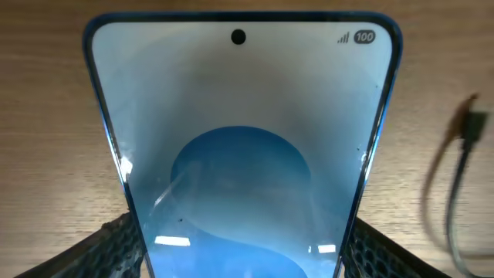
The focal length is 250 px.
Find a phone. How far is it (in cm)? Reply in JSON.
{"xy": [239, 116], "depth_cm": 6.8}
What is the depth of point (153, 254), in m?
0.09
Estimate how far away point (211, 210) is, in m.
0.08
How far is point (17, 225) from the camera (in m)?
0.20
